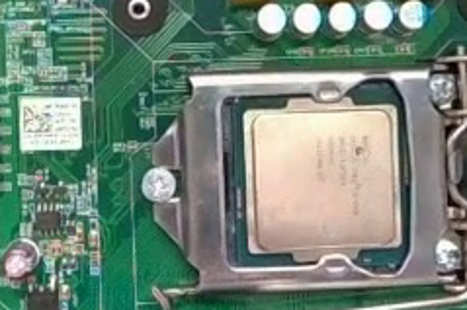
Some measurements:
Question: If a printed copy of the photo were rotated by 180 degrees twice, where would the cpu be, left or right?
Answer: right

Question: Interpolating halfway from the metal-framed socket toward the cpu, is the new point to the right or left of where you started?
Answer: right

